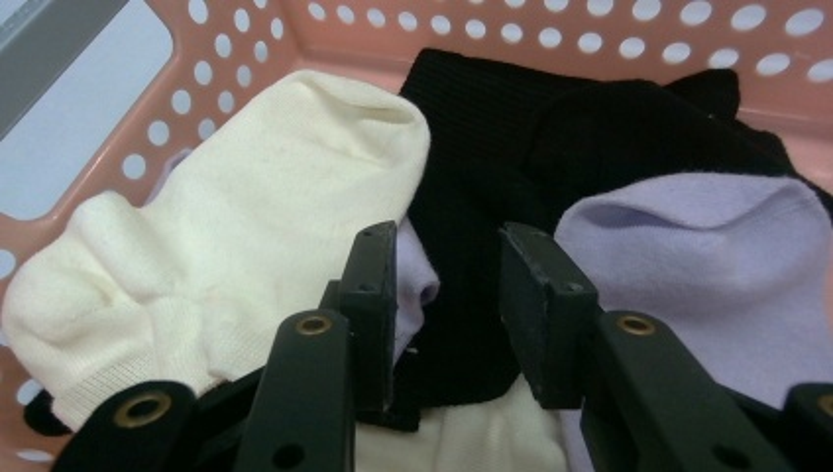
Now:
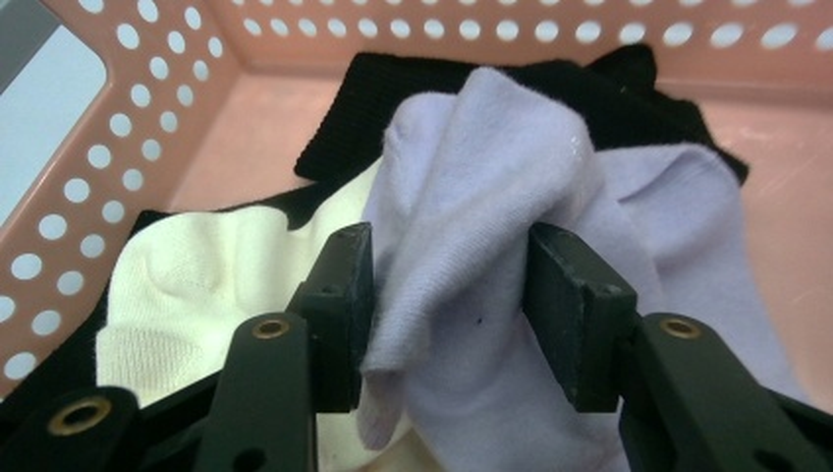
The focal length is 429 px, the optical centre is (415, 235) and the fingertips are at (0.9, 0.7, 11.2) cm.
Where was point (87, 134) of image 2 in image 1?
[149, 110]
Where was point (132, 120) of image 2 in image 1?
[192, 98]
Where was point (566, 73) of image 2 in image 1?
[654, 94]
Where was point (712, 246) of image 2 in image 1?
[792, 286]
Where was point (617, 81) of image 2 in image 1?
[702, 106]
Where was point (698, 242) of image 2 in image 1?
[785, 281]
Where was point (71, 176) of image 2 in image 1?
[130, 152]
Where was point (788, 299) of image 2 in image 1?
out of view
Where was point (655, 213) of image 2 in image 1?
[742, 245]
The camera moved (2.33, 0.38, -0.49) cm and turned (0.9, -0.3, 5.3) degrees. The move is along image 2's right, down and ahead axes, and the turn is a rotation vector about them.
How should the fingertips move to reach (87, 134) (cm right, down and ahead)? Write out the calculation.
In image 1: (149, 110)
Lens distortion: small
Corrected for the turn = (149, 110) rotated by (-0.9, 0.3, -5.3) degrees = (143, 142)
Parallax in x = 143 - 87 = 56 px
Pixels from centre = 143 - 415 = -272 px
Depth = (focal length × move right - pixels from centre × move ahead) / parallax = (429 × 2.33 - (-272) × (-0.49)) / 56 = (999.57 - 133.28) / 56 = 866.29 / 56 = 15.5 cm
Right of the camera ≈ -12.0 cm
Down from the camera ≈ -3.7 cm
Offset = (right, down, depth) - fingertips = (-12.0, -3.7, 15.5) - (0.9, 0.7, 11.2) = (-12.9, -4.4, 4.3) cm
Between the fingers? no
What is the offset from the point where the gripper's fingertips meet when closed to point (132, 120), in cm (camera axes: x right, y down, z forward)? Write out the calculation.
In image 1: (192, 98)
Lens distortion: small
Corrected for the turn = (192, 98) rotated by (-0.9, 0.3, -5.3) degrees = (185, 127)
Parallax in x = 185 - 132 = 53 px
Pixels from centre = 185 - 415 = -230 px
Depth = (focal length × move right - pixels from centre × move ahead) / parallax = (429 × 2.33 - (-230) × (-0.49)) / 53 = (999.57 - 112.7) / 53 = 886.87 / 53 = 16.7 cm
Right of the camera = (x - centre x) × depth / focal length = (132 - 415) × 16.7 / 429 = -11.0 cm
Down from the camera = (y - centre y) × depth / focal length = (120 - 235) × 16.7 / 429 = -4.5 cm
Offset = (right, down, depth) - fingertips = (-11.0, -4.5, 16.7) - (0.9, 0.7, 11.2) = (-11.9, -5.2, 5.5) cm
Between the fingers? no
